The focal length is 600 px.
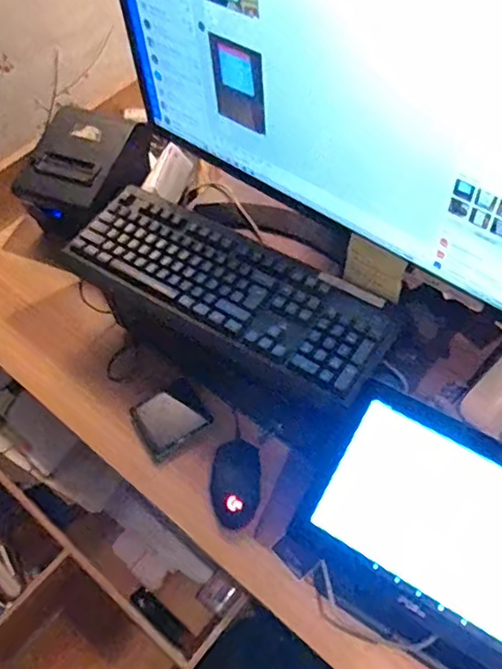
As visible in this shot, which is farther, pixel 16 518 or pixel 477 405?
pixel 16 518

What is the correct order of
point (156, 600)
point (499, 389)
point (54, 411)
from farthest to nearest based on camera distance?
point (54, 411) > point (156, 600) > point (499, 389)

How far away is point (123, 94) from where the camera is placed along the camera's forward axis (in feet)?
3.459

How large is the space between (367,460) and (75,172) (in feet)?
2.058

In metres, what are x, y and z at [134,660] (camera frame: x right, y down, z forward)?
(-0.152, 0.425, 0.779)

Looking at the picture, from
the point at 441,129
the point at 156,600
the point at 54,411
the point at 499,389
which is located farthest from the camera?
the point at 54,411

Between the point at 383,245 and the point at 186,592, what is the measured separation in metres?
0.534

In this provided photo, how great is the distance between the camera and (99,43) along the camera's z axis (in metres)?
0.981

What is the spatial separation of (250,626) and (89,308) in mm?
481

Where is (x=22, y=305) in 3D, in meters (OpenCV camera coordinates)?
(-0.365, -0.046, 0.957)

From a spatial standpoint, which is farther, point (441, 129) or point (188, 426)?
point (188, 426)

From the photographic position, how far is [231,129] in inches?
28.30

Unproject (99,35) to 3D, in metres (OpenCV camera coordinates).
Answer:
(-0.246, -0.487, 0.972)

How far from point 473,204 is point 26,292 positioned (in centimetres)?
70.3

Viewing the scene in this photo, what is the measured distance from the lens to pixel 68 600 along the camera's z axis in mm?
818

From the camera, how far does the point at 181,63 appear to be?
2.242 feet

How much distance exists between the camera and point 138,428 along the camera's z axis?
2.608 ft

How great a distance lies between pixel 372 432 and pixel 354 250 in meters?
0.236

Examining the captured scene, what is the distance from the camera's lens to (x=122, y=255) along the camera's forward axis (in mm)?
778

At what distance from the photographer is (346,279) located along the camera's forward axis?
28.33 inches

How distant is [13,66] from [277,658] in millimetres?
914

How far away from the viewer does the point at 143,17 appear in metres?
0.678
